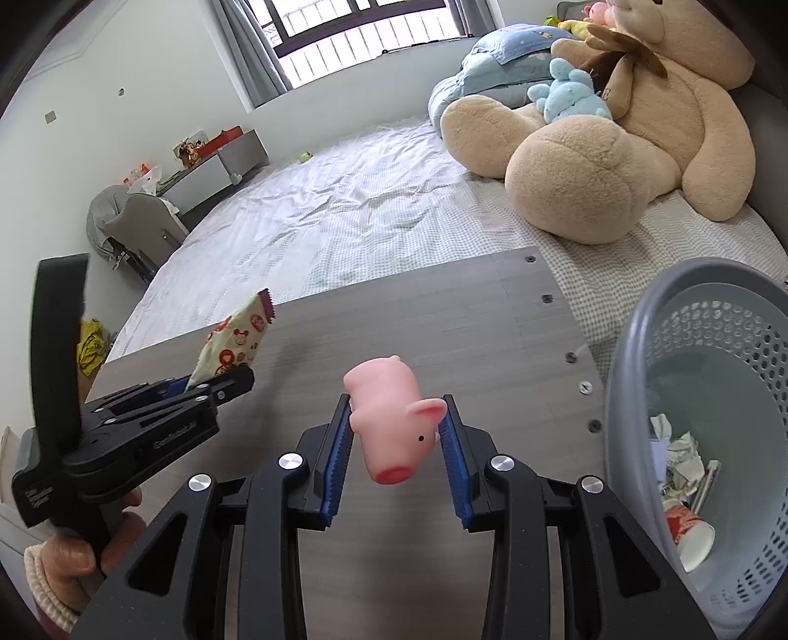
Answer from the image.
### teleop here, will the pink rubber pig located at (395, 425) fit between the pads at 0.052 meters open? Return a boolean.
true

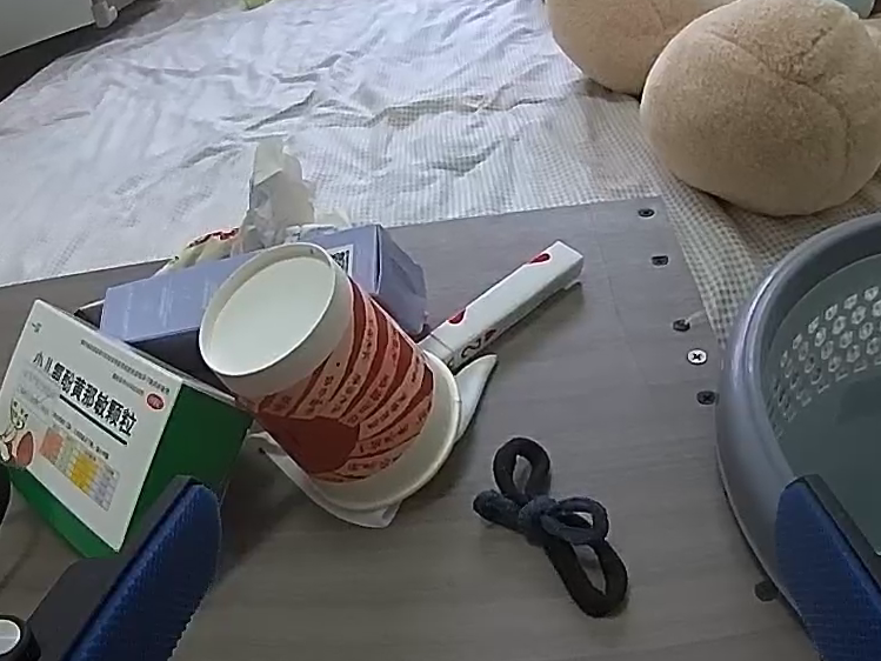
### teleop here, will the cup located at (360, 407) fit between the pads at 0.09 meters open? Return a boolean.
true

